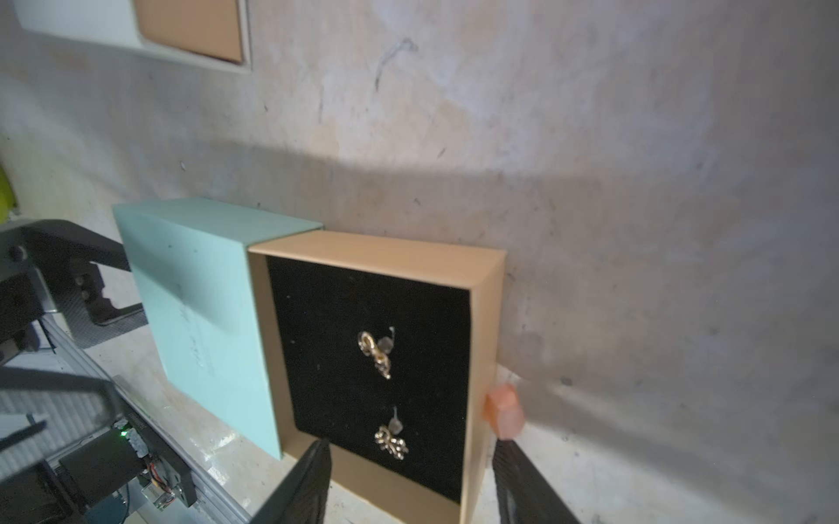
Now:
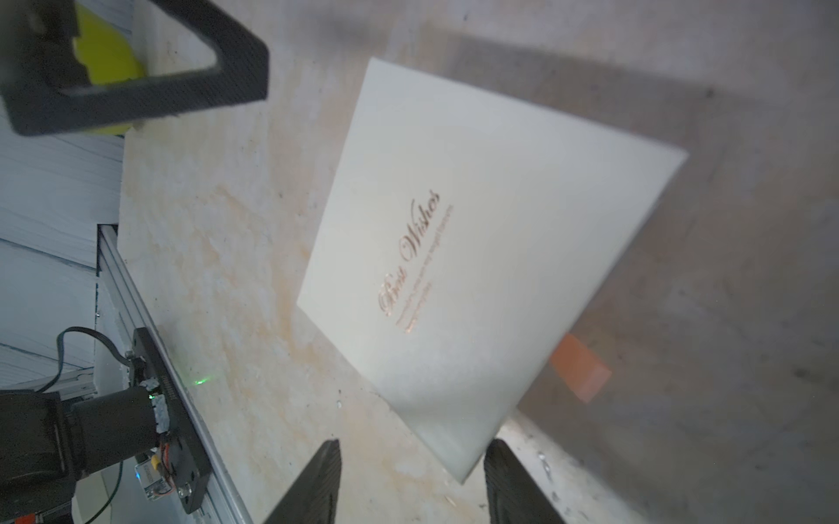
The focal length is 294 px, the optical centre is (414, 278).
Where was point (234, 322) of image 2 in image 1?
[152, 352]
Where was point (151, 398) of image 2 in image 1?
[124, 434]
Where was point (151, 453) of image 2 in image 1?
[148, 476]
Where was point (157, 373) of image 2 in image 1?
[126, 415]
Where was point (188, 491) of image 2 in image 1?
[179, 490]
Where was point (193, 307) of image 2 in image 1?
[125, 351]
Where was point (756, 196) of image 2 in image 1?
[310, 165]
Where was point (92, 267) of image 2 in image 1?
[47, 350]
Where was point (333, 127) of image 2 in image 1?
[129, 177]
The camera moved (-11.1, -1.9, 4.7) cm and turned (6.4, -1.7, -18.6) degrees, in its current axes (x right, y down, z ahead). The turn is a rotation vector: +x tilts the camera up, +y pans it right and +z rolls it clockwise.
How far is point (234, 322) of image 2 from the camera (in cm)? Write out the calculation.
Same point in image 1: (152, 352)
Lens distortion: small
With the camera's turn undone = (152, 352) rotated by (-6.4, 1.7, 18.6) degrees = (148, 298)
Shift in x = 148 - 234 = -86 px
Pixels from centre = 148 - 414 = -266 px
Depth = (focal length · move right - pixels from centre · move ahead) / shift = (294 · (-11.1) - (-266) · 4.7) / (-86) = (-3263.4 - (-1250.2)) / (-86) = -2013.2 / (-86) = 23.4 cm
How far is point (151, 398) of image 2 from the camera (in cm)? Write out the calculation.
Same point in image 1: (124, 434)
Lens distortion: small, but non-square pixels can throw off triangulation
Estimated depth ≈ 30.5 cm
